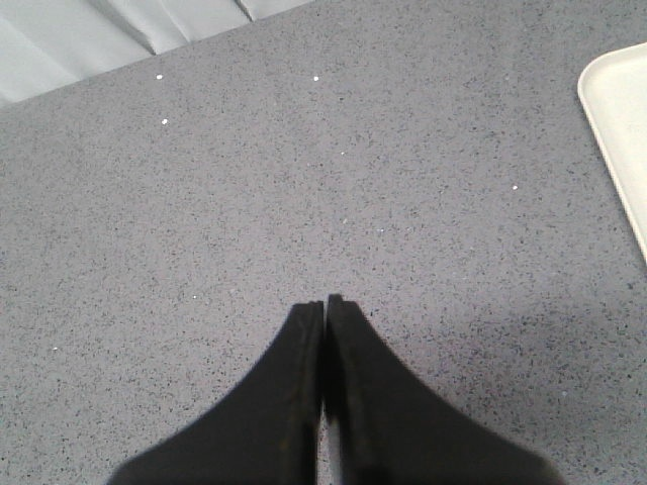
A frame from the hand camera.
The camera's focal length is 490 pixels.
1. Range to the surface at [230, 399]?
7.7 cm.
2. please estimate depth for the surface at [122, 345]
46.3 cm.
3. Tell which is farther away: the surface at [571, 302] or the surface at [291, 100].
The surface at [291, 100].
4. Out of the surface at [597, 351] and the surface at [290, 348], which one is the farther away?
The surface at [597, 351].
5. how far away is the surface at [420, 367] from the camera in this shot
36.6 cm.
